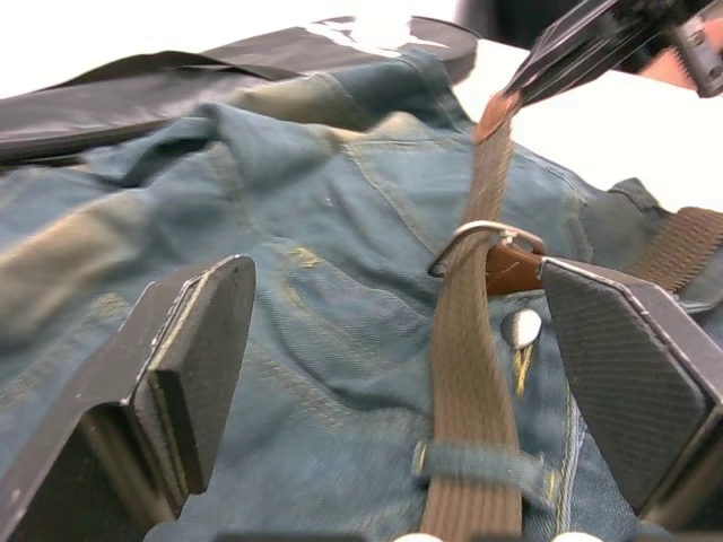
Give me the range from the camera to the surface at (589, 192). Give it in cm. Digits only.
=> 28
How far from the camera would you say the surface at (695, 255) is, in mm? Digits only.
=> 221
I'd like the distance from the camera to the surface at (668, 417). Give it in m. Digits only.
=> 0.06
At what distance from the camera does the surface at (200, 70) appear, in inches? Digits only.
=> 14
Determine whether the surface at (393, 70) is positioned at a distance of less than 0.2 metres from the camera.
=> No
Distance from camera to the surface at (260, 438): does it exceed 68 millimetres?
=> Yes
